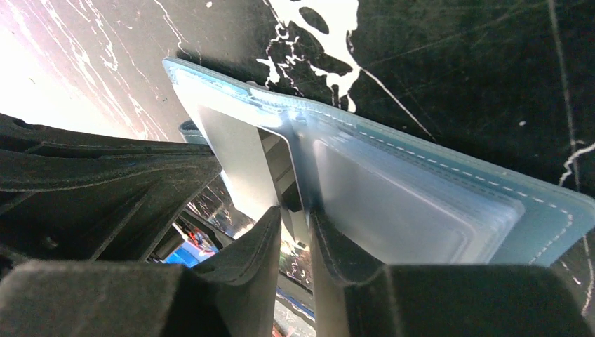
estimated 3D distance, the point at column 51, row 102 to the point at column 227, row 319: 65 centimetres
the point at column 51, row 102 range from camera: 53 centimetres
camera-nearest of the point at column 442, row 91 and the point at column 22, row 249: The point at column 442, row 91
